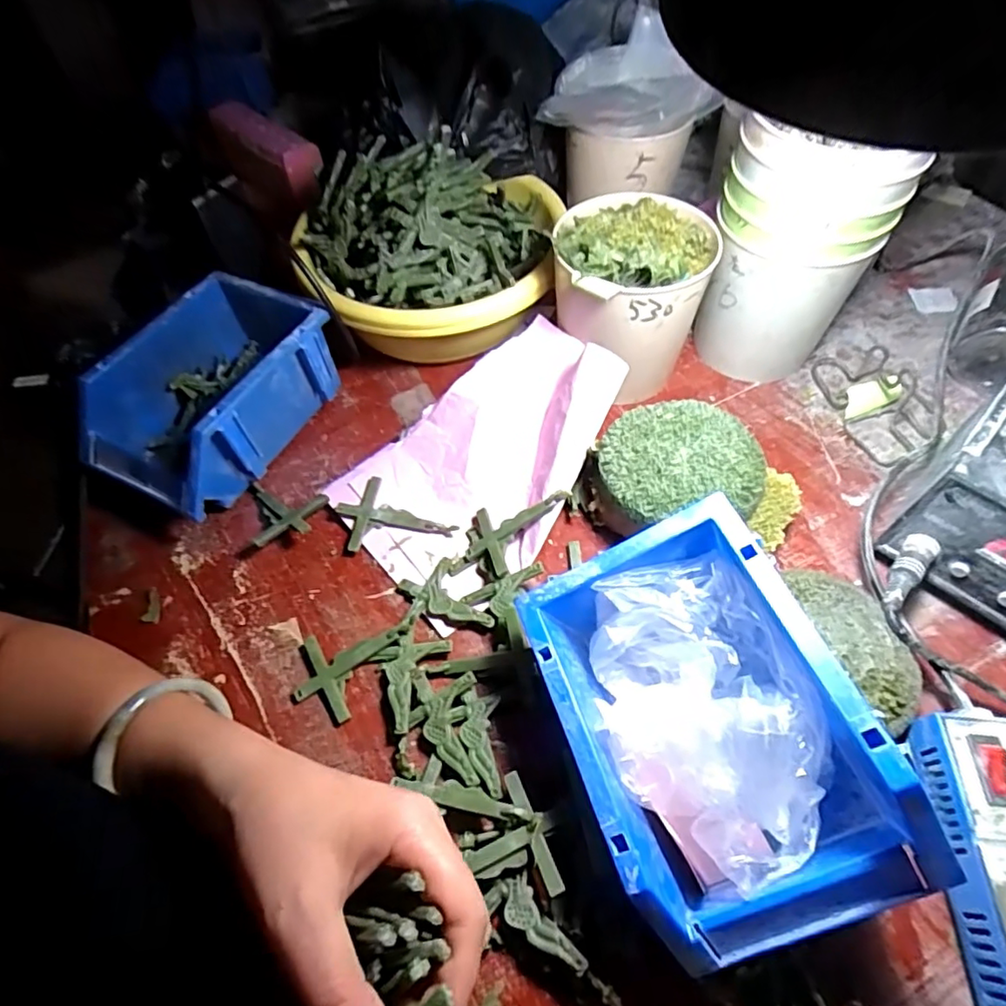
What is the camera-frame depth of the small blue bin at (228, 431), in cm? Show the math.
Edges: (114, 479), (310, 302)
Physical size across the view ≈ 20.4 cm
Size in pixels = √((310 − 114)² + (479 − 302)²) = 264 px
Focal length ≈ 570 px
Depth = focal length × physical size ÷ size in pixels = 570 × 20.4 ÷ 264 = 44.0 cm
